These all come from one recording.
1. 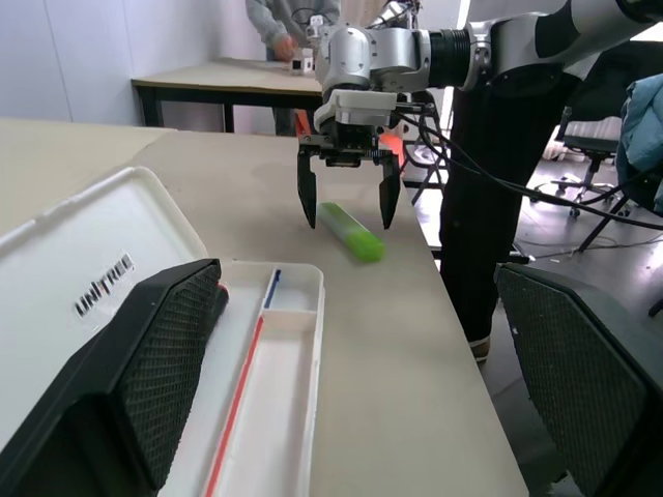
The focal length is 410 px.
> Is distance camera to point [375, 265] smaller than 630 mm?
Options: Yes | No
Yes
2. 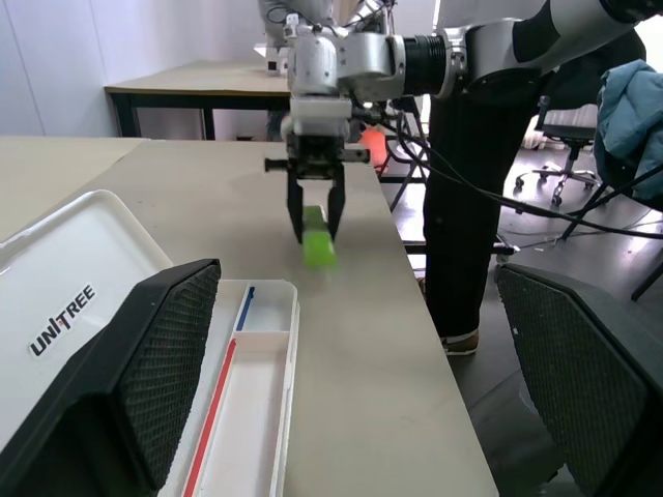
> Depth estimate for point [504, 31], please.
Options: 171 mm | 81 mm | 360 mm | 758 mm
360 mm
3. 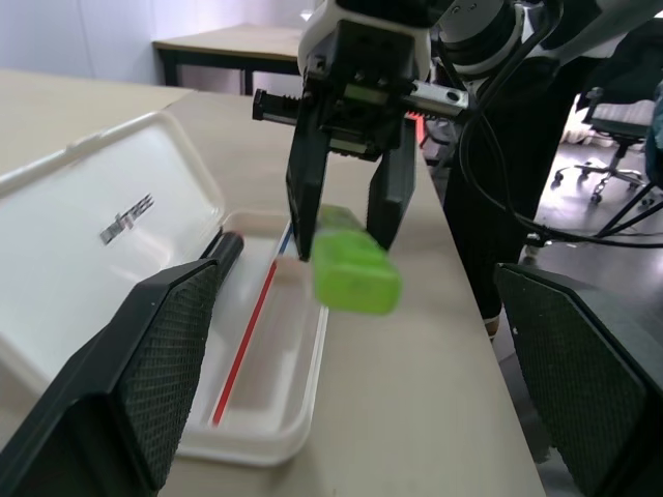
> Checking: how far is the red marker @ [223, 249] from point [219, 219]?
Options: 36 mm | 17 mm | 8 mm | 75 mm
36 mm
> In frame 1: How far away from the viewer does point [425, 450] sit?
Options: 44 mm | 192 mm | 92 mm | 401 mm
192 mm
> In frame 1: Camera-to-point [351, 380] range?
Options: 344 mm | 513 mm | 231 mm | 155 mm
231 mm
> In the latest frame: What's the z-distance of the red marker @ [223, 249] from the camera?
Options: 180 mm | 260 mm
260 mm
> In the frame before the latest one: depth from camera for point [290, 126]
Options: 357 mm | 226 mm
357 mm
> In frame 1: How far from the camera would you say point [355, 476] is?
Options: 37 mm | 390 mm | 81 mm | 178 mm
178 mm
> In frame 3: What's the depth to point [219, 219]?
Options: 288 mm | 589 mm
288 mm
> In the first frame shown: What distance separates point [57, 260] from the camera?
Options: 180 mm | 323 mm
180 mm
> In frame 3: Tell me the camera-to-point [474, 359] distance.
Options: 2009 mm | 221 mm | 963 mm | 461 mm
221 mm
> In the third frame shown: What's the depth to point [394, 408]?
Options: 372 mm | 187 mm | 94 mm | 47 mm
187 mm
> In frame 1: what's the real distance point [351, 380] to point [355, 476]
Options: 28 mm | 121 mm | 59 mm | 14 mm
59 mm
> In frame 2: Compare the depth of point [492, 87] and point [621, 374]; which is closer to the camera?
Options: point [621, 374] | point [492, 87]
point [621, 374]
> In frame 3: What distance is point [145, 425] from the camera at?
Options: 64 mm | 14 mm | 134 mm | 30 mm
64 mm
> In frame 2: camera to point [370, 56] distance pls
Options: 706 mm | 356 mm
356 mm
